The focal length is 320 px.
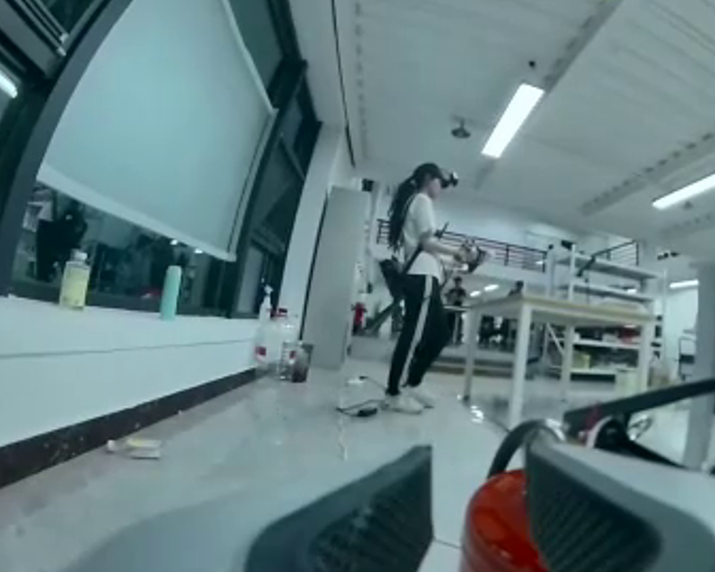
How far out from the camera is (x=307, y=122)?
3.436m

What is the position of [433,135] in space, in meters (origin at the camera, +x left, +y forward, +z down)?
(-0.819, 3.589, -1.830)

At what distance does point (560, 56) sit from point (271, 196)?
2.788 m

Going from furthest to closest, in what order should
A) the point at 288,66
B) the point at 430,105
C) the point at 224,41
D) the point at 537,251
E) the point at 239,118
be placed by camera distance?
the point at 537,251
the point at 430,105
the point at 288,66
the point at 239,118
the point at 224,41

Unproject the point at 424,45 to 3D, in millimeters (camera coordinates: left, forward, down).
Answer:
(-430, 2344, -2053)

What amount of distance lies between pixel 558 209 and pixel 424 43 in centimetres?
323.8

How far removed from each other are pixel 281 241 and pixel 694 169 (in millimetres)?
4592

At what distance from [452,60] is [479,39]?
0.354 metres

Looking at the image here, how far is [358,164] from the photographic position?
4.626 metres

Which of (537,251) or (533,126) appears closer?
(533,126)

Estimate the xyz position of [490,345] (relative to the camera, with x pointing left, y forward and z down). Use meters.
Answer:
(-1.877, 4.294, 0.881)

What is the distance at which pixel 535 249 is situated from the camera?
441.9cm

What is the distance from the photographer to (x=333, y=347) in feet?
10.129

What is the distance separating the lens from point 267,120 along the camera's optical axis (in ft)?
8.071

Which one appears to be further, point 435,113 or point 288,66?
point 435,113

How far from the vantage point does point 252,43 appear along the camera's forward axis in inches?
78.78

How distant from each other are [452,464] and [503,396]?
1524mm

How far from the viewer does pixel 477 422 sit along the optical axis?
5.400ft

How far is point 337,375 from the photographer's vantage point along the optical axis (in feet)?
9.233

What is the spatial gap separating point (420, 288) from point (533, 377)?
2824mm

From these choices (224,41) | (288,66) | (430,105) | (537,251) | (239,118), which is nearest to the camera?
(224,41)

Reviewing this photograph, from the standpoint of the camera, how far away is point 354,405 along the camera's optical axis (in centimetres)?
186.7

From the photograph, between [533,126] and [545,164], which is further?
[545,164]
